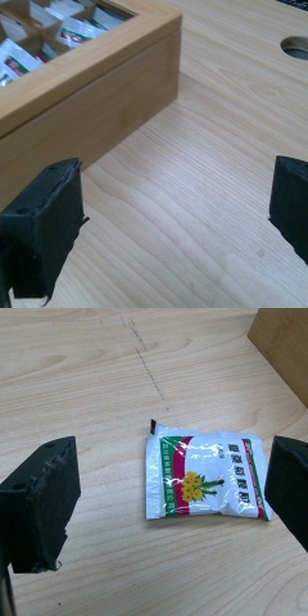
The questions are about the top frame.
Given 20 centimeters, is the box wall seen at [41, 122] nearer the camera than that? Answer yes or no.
Yes

